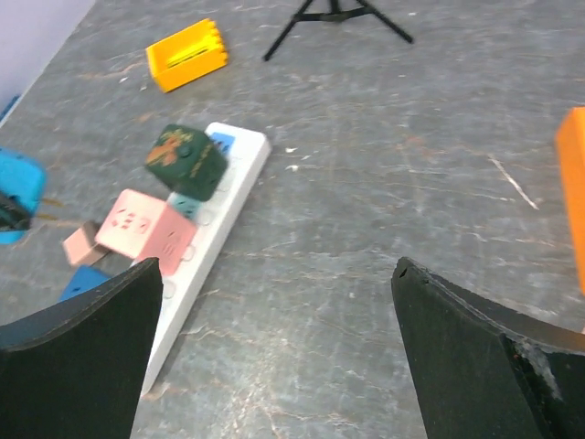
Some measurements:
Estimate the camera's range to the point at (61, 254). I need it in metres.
Approximately 0.491 metres.

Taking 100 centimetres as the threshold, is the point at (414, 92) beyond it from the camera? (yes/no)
no

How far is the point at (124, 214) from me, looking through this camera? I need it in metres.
The depth is 0.374 metres.

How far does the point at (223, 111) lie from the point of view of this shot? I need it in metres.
Its depth is about 0.512 metres.

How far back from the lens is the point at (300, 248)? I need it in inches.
I'd estimate 16.2 inches.

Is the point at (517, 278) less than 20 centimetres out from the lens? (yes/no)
no

